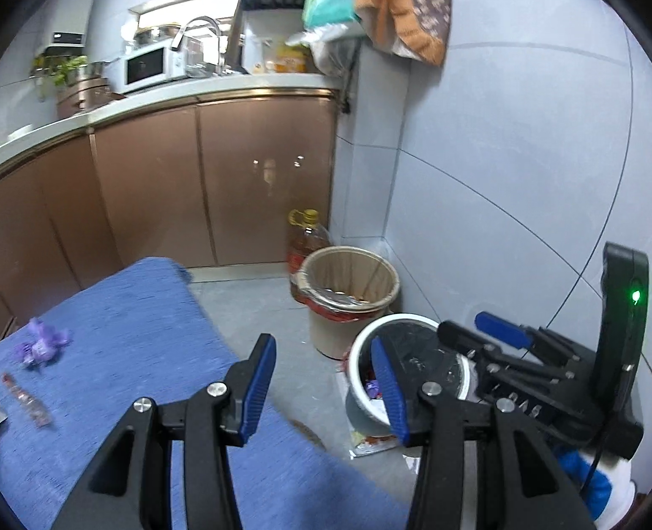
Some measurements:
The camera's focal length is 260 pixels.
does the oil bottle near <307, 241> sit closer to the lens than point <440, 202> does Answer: no
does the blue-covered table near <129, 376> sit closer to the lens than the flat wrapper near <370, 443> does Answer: yes
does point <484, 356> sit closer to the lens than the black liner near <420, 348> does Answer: yes
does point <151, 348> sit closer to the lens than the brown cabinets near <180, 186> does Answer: yes
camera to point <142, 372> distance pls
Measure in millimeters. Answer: 224 millimeters
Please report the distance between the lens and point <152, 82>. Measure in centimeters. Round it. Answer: 84 centimeters
